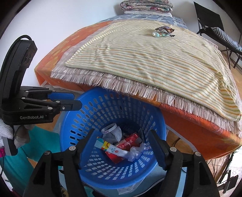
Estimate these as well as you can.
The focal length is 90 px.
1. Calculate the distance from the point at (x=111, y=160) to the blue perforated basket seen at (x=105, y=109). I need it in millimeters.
218 mm.
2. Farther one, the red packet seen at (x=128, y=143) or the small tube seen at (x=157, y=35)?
The red packet.
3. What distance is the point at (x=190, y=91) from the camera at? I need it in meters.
0.135 m.
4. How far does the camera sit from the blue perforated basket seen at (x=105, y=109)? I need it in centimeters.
33.1 cm.
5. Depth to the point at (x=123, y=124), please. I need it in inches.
16.3 in.
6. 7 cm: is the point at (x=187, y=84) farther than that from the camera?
Yes.
